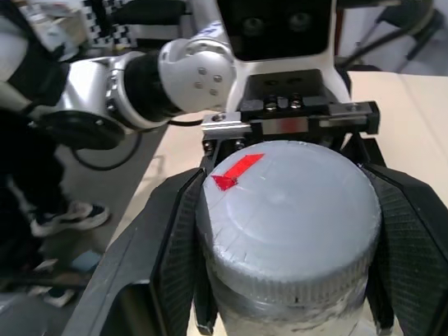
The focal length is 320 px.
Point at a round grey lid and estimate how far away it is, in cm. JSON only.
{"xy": [287, 209], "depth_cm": 7.7}
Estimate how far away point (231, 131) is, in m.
0.13
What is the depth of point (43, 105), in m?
0.25
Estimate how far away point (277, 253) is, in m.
0.07
